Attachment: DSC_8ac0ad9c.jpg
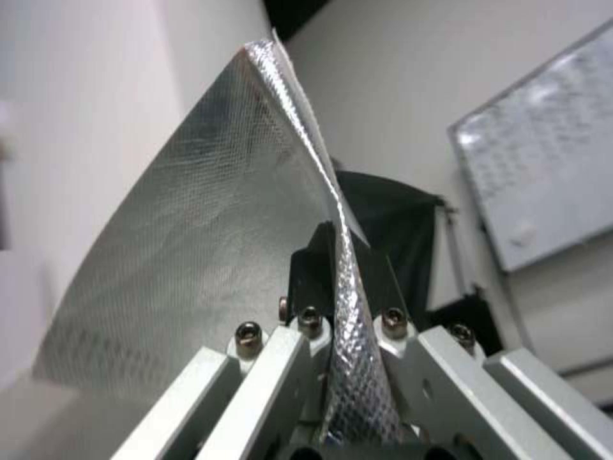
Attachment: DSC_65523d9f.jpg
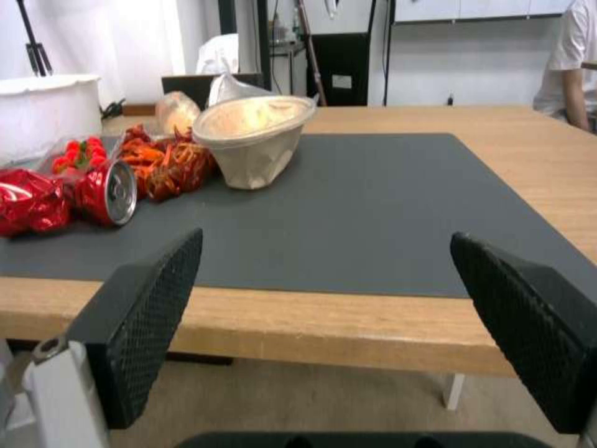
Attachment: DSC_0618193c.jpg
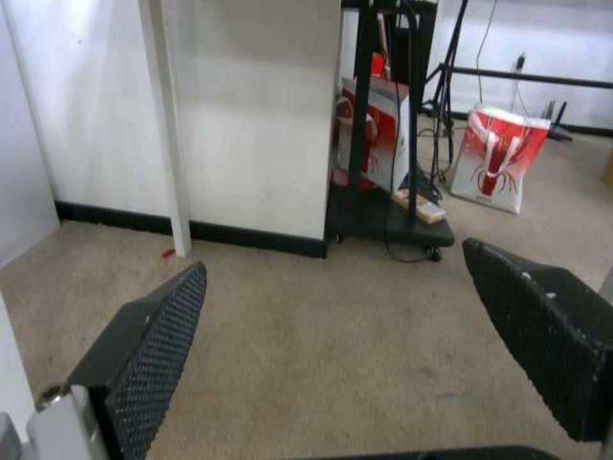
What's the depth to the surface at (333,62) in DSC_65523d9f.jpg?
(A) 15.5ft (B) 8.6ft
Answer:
B
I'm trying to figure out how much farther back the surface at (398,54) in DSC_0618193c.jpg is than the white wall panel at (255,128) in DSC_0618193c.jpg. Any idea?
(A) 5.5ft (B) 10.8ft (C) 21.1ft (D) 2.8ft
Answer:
A
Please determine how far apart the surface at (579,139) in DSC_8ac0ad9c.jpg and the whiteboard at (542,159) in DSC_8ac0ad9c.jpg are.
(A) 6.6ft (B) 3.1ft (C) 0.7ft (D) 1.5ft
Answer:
C
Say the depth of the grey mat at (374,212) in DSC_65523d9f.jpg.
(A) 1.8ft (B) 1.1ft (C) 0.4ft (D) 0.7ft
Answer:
B
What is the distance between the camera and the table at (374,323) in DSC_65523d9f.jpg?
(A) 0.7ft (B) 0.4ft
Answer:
A
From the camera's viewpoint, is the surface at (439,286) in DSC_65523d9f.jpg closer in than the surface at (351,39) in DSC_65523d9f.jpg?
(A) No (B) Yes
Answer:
B
